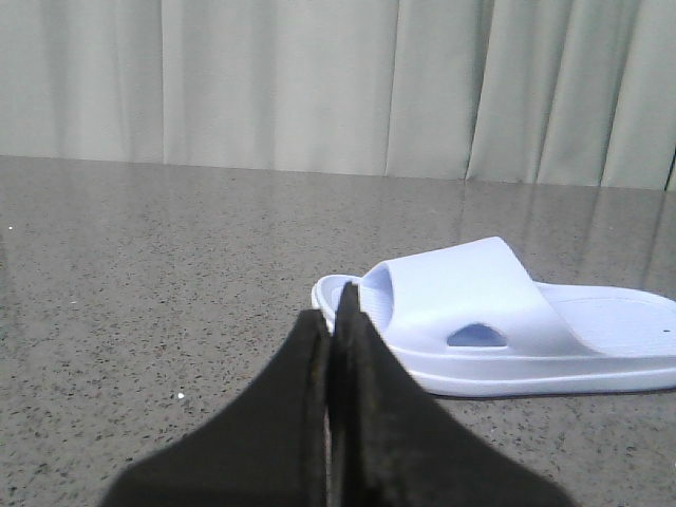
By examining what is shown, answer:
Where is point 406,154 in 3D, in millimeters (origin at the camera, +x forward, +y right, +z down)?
(736, 96, -107)

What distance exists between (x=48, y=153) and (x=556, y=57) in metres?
0.711

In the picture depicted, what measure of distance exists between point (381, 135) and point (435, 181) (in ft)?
0.332

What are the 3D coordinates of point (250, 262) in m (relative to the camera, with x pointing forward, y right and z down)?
(0.429, -0.073, 0.027)

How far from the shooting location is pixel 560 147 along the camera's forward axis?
736 mm

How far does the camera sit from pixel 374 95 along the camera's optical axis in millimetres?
706

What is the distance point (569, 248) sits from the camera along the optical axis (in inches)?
19.84

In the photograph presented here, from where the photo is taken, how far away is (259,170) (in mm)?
747

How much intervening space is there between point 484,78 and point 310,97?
234 millimetres

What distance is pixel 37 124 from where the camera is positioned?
72.4 centimetres

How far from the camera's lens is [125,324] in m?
0.326

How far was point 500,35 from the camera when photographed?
66.9 cm

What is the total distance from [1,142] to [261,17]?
407 mm

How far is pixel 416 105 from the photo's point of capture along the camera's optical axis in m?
0.709

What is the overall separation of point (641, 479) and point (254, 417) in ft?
0.745

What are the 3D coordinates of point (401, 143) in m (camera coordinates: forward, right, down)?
(0.729, 0.089, -0.122)

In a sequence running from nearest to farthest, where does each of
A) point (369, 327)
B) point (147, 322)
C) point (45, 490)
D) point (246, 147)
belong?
1. point (369, 327)
2. point (45, 490)
3. point (147, 322)
4. point (246, 147)

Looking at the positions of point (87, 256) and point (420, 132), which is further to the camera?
point (420, 132)

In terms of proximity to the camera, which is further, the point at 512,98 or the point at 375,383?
the point at 512,98

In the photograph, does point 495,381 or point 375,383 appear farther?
point 495,381

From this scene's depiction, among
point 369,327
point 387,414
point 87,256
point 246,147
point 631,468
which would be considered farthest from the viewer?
point 246,147

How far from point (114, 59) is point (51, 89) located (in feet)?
0.325

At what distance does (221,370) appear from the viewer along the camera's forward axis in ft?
0.937
